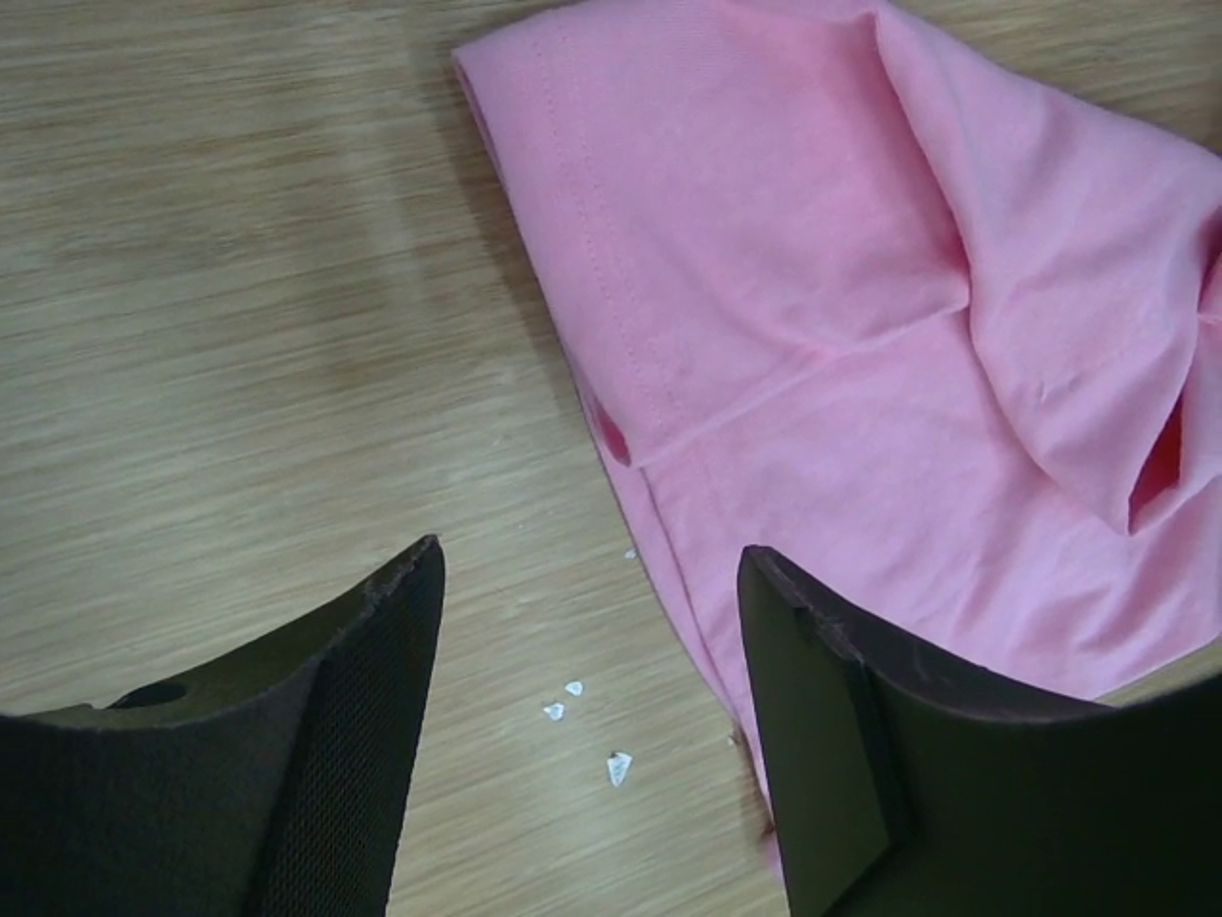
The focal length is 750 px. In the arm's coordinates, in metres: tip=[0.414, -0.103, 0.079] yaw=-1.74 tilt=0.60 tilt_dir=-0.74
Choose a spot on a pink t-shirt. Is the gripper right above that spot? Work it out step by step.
Pink t-shirt: at (860, 325)
Going straight down, the gripper lands at: (516, 446)
Offset right in the image ≈ 0.100 m
Offset up in the image ≈ 0.029 m
Image right, in the arm's axes = (cos(yaw), sin(yaw)) = (cos(-1.74), sin(-1.74)) = (-0.168, -0.986)
Image up, in the arm's axes = (-sin(yaw), cos(yaw)) = (0.986, -0.168)
Move = offset right × image right + offset up × image up = 0.100 × (-0.168, -0.986) + 0.029 × (0.986, -0.168) = (0.012, -0.103) m
New position = tip + move = (0.414, -0.103) + (0.012, -0.103) = (0.426, -0.206) m
Distance to move = √(0.012² + (-0.103)²) = 0.104 m
Lined up (within 0.02 m)? 0.104 ≥ 0.02, so no
